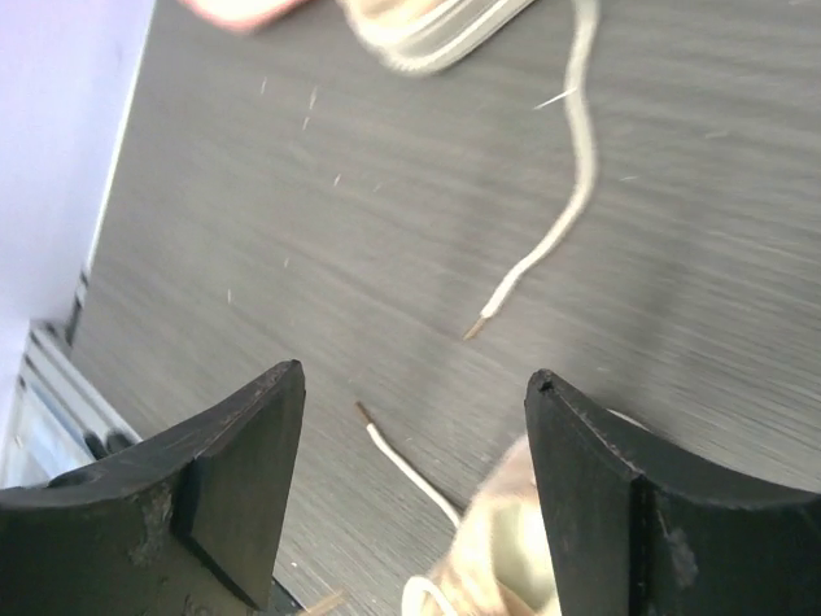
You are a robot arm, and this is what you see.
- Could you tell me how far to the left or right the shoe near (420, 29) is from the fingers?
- Right 0.2 centimeters.
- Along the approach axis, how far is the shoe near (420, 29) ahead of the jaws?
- 22.1 centimeters.
